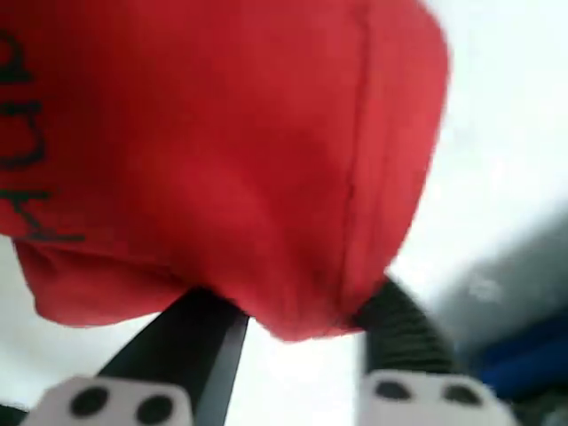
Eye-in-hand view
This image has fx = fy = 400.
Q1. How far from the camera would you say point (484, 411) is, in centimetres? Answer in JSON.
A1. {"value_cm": 7.0}

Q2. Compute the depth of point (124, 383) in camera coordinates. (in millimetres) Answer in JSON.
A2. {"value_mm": 75}

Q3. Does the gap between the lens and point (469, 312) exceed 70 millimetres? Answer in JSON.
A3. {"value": true}

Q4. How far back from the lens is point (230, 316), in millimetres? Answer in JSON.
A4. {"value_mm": 106}

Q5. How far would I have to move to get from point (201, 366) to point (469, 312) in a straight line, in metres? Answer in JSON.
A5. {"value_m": 0.117}

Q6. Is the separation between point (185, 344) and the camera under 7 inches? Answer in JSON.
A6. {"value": true}

